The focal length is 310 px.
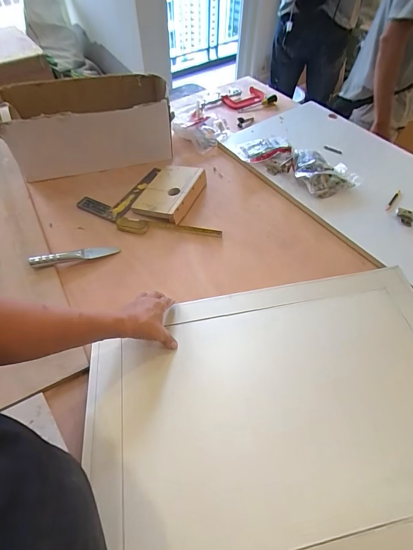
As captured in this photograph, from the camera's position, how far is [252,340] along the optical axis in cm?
63.5

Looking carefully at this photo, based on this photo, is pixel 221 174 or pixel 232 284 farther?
pixel 221 174

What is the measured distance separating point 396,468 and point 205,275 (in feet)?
1.643

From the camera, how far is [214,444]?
0.528 metres

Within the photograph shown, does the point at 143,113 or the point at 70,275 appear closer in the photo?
the point at 70,275

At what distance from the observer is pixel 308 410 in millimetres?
573

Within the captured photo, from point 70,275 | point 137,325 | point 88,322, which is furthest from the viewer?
point 70,275

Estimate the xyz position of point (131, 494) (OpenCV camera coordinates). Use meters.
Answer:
(-0.114, 0.335, 0.464)

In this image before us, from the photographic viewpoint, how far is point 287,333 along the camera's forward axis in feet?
2.107

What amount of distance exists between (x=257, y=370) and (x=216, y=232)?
36.3cm

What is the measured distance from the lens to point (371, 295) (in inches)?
27.01

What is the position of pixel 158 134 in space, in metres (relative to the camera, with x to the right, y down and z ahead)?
(-0.140, -0.411, 0.888)

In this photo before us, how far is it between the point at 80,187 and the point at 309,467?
3.003 feet

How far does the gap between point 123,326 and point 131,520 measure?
281 millimetres

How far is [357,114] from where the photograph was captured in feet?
4.165

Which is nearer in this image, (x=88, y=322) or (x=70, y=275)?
(x=88, y=322)

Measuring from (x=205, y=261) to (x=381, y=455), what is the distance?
0.505m

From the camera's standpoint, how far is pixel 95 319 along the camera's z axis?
0.479 metres

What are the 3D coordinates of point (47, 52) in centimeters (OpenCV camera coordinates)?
(-103.8, -145.5, 199.2)

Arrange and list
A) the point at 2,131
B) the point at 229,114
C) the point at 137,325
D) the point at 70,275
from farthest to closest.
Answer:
the point at 229,114 > the point at 2,131 > the point at 70,275 > the point at 137,325

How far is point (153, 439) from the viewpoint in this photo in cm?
52.3

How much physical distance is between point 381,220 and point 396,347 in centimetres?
37.1

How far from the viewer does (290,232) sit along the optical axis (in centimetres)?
82.3
